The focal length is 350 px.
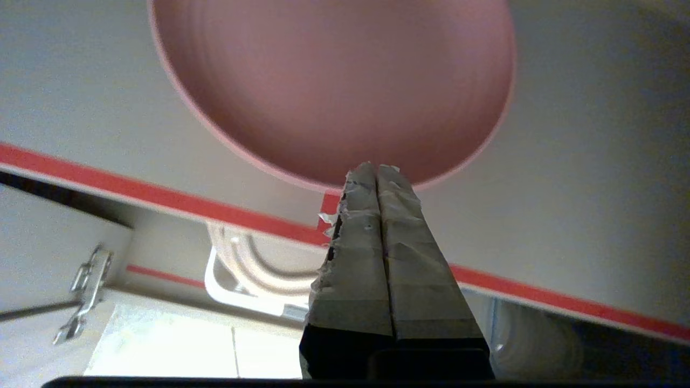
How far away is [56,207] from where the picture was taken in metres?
0.32

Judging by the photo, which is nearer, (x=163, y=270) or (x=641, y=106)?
(x=641, y=106)

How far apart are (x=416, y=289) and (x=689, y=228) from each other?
277 mm

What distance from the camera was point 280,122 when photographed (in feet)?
0.59

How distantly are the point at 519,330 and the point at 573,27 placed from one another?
340 millimetres

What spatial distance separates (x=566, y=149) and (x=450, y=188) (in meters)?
0.09

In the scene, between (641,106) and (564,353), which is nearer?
(641,106)

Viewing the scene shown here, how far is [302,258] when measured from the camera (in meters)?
0.27

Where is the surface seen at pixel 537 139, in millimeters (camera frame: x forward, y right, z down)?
(222, 123, -39)

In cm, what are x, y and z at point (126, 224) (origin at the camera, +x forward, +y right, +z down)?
(50.6, -31.9, 3.5)

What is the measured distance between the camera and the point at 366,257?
0.09 m

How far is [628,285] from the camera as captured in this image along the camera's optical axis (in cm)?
22.4

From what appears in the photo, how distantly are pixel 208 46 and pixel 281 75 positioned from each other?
0.123 ft

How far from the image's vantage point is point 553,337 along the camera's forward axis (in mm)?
438

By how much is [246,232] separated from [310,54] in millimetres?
101

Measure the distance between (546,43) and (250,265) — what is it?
0.26 m

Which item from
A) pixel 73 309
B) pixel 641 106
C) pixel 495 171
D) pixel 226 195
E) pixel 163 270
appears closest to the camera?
pixel 226 195

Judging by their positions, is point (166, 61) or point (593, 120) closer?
point (166, 61)

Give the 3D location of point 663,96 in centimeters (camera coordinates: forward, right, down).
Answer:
(25.8, 23.8, -7.8)

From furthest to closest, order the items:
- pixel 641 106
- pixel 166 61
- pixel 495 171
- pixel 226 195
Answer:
pixel 641 106 → pixel 495 171 → pixel 226 195 → pixel 166 61

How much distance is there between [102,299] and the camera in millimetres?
460

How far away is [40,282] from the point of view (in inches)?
13.06

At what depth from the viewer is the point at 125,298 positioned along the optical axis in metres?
0.47
